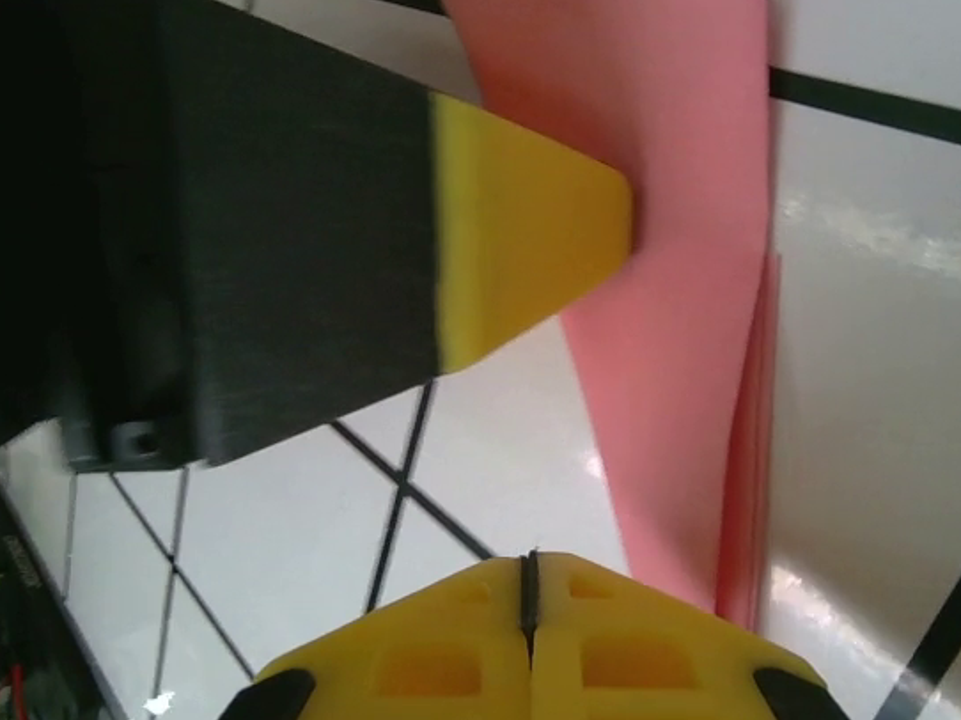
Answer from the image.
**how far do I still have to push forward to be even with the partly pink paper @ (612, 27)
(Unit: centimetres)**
Still 5.7 centimetres.

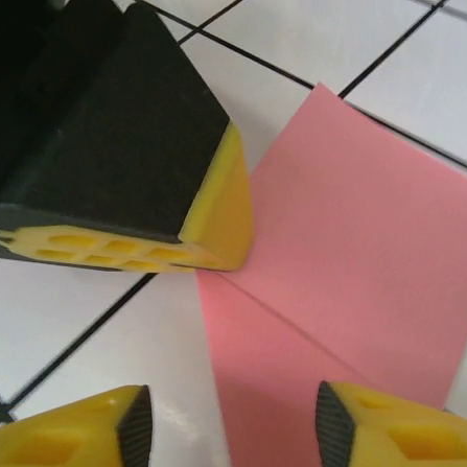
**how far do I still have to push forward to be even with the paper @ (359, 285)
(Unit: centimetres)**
Still 6.9 centimetres.

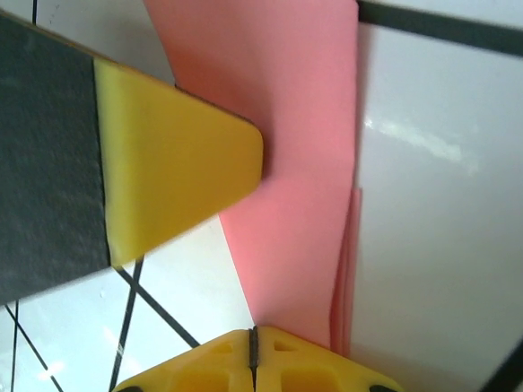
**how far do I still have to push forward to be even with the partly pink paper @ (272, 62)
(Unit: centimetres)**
Still 2.1 centimetres.

